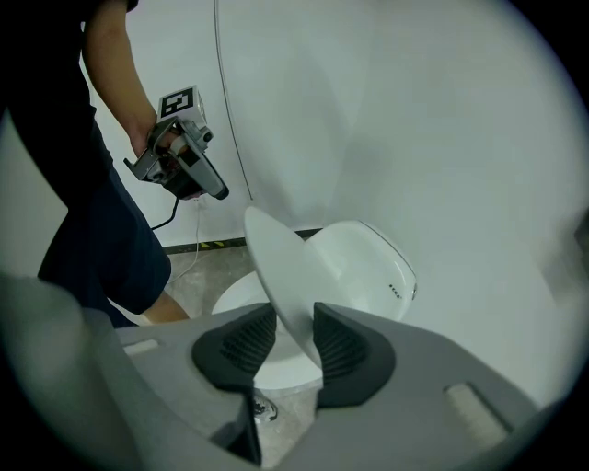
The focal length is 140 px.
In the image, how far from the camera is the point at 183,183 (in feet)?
0.599

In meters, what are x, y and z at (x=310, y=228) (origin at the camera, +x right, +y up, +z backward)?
(0.135, 0.055, -1.219)

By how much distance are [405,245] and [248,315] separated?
0.697 meters

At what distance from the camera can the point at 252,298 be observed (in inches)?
16.26

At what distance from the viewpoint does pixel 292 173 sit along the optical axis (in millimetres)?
822

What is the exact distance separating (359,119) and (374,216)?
593mm

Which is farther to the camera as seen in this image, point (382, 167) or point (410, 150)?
point (382, 167)

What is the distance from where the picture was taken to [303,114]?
59.2 cm

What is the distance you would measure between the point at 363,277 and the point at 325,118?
819 millimetres

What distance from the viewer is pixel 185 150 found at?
14.3cm

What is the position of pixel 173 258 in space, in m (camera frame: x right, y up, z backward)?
(-0.972, -0.186, -0.889)

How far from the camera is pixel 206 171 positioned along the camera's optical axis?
16.1 cm

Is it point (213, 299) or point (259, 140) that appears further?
point (213, 299)

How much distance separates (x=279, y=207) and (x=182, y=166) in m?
0.832

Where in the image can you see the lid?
[275,268]

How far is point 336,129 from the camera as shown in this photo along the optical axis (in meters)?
0.686

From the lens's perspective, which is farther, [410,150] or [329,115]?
[329,115]

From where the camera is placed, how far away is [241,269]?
940mm
